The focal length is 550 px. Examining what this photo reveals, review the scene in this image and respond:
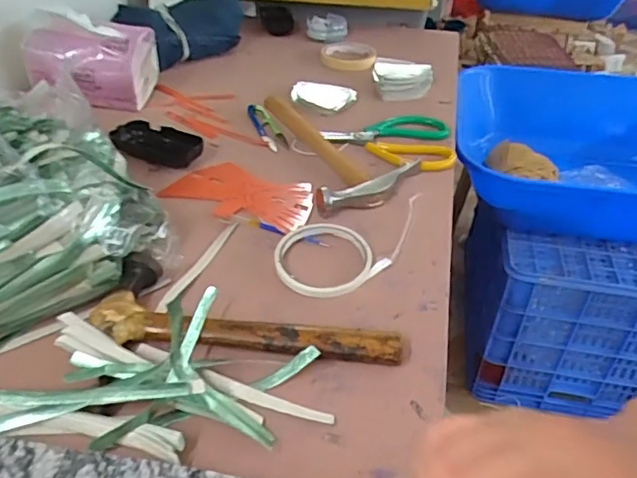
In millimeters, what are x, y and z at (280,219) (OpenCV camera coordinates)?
(-38, -20, 555)

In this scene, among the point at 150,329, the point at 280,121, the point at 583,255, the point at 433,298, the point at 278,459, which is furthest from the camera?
the point at 583,255

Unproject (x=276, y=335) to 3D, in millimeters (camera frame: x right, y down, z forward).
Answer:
(-32, 73, 416)

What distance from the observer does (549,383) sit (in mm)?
1160

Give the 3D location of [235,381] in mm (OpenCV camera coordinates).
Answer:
(-61, 104, 398)

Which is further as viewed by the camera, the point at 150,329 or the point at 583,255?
the point at 583,255

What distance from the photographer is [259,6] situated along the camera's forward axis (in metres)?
1.045

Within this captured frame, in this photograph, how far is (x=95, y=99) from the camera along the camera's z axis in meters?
0.721

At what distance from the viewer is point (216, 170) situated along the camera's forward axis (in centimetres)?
62.2

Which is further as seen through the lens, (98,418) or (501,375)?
(501,375)

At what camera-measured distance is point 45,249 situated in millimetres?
406

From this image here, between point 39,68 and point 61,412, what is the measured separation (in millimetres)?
508

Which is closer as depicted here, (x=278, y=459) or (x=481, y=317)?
(x=278, y=459)

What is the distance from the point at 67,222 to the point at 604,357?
1.047 m

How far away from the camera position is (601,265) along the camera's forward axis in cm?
102.6

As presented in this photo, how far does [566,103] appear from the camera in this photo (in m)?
1.320

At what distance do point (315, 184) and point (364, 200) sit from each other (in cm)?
6.3

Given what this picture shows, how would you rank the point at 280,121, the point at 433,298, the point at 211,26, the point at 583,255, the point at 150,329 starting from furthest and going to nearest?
the point at 583,255, the point at 211,26, the point at 280,121, the point at 433,298, the point at 150,329

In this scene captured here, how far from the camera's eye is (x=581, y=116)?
1303 mm

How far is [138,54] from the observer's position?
2.338ft

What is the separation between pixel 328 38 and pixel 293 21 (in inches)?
4.63

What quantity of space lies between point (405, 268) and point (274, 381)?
0.173m

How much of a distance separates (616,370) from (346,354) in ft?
3.012
